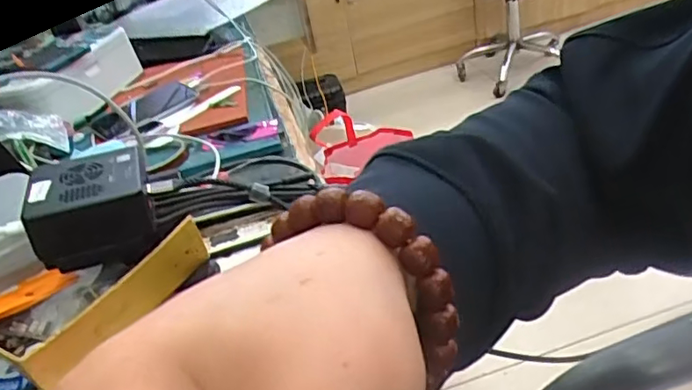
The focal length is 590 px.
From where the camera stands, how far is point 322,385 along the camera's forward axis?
0.422 feet

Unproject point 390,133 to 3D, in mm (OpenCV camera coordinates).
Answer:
(125, -174, 1655)

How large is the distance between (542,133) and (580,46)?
0.060 m

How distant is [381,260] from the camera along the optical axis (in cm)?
17.6

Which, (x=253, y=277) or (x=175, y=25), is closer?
(x=253, y=277)

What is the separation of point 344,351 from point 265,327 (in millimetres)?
19

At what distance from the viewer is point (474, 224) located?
225 millimetres

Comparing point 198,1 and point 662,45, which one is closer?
point 662,45

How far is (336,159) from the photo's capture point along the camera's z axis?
1.628 metres

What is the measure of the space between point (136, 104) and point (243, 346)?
805 millimetres

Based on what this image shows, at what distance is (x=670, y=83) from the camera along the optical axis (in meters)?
0.271

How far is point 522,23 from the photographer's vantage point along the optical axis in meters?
2.608

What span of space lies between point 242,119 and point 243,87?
10.0cm

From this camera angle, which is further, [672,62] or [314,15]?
[314,15]

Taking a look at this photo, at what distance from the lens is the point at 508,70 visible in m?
2.713

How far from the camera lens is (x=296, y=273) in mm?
152

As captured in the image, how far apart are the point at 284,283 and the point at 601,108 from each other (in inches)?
8.57

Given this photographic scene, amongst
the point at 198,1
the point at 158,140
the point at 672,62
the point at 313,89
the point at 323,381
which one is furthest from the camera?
the point at 313,89

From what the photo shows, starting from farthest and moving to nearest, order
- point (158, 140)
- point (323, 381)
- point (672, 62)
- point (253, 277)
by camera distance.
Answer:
1. point (158, 140)
2. point (672, 62)
3. point (253, 277)
4. point (323, 381)

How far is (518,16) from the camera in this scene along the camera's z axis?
8.386 feet

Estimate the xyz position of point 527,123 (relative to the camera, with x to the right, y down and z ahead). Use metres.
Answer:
(0.096, -0.038, 0.311)

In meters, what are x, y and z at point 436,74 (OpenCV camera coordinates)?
(0.434, -0.582, 2.839)
